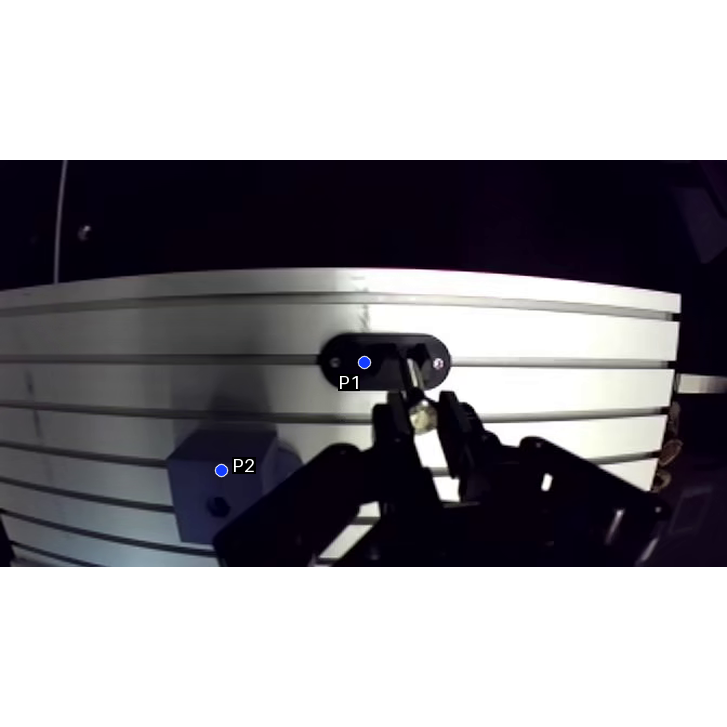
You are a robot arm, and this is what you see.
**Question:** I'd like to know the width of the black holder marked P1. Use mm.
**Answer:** 44 mm.

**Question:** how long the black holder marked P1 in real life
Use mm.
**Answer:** 107 mm.

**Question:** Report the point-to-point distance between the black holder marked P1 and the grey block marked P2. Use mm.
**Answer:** 134 mm.

